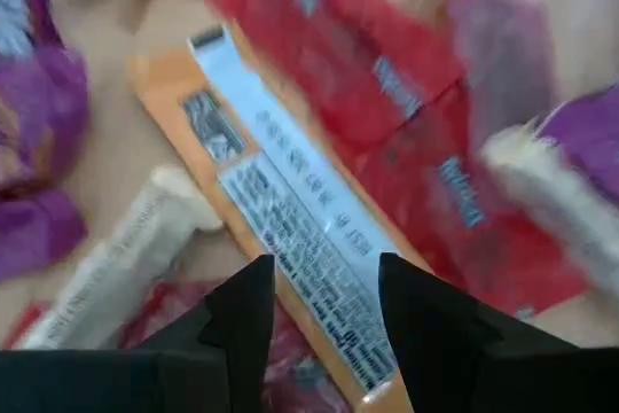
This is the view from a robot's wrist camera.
### Can you tell me the distance from the gripper's fingers to the purple packet seen at (14, 235)? Answer in a sentence.
Measured at the fingertips, my distance to the purple packet seen at (14, 235) is 88 millimetres.

